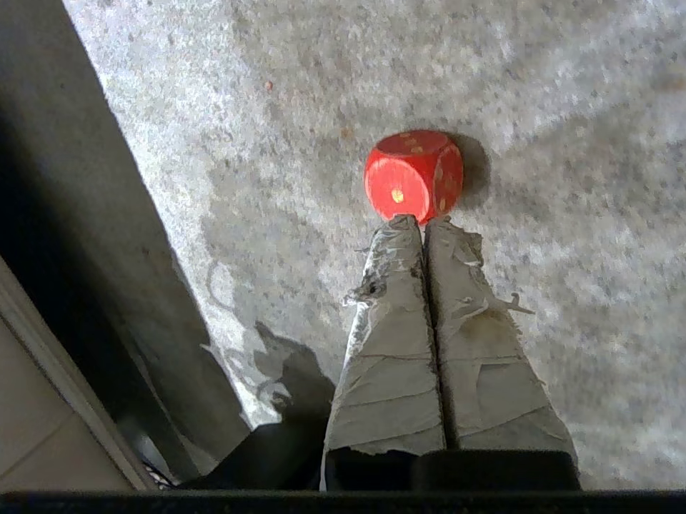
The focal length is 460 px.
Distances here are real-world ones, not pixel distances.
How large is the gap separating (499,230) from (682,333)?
0.134m

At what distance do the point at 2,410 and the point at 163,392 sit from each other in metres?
0.388

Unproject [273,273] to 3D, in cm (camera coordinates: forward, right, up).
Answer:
(51.1, -7.5, -1.8)

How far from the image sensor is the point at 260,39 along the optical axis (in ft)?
1.150

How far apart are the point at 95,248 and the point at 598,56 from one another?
2.420 feet

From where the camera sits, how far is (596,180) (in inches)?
10.32

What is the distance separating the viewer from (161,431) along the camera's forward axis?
1152 mm

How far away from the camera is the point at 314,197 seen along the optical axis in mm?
409

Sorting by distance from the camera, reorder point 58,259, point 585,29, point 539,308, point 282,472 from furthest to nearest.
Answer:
point 58,259 > point 282,472 > point 539,308 > point 585,29

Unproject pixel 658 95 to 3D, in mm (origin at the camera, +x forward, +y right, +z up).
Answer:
(222, 161, 83)

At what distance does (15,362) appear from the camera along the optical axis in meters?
0.604

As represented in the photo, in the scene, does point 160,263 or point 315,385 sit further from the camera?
point 160,263

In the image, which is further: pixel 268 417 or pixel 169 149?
pixel 268 417

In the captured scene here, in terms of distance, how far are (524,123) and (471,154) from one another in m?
0.040

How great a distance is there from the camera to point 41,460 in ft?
2.142

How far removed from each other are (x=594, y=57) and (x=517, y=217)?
108 mm

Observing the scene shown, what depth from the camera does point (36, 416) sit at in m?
0.636

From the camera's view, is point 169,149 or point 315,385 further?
point 315,385

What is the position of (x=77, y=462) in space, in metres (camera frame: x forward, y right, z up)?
(0.698, -0.383, -0.299)

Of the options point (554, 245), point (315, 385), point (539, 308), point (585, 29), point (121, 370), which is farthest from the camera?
point (121, 370)

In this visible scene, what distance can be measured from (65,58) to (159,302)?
352 millimetres

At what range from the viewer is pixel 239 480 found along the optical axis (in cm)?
56.2

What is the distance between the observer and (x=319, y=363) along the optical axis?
22.05 inches
